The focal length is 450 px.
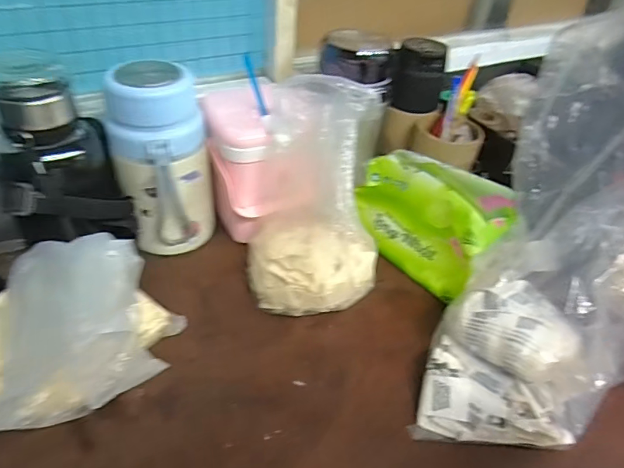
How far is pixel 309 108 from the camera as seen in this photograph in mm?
437

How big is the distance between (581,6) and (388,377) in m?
0.807

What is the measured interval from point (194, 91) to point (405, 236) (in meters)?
0.275

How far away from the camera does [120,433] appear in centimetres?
36.8

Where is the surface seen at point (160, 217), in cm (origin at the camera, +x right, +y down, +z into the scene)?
(-15.8, -1.7, 47.7)

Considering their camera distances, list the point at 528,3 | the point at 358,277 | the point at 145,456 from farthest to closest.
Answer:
the point at 528,3
the point at 358,277
the point at 145,456

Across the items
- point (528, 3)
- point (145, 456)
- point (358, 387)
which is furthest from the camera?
point (528, 3)

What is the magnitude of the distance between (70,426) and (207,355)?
0.122 metres

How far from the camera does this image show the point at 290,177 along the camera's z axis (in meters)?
0.479

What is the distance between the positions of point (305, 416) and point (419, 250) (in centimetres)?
22.5

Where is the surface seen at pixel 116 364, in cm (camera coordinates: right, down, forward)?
(-14.2, 9.4, 33.0)

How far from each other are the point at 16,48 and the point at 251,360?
369 mm

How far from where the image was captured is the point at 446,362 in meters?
0.414

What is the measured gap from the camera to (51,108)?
38.0 cm

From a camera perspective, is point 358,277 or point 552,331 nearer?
point 552,331

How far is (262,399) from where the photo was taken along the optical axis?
1.310 ft

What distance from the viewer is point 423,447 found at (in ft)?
1.224

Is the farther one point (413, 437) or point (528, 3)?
point (528, 3)

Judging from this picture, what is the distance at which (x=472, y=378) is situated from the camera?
1.287 ft

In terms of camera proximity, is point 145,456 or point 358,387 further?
point 358,387

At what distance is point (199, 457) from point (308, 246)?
216 millimetres

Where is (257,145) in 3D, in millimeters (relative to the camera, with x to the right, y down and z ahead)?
(-57, -92, 472)

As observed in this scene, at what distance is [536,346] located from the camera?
1.243 feet
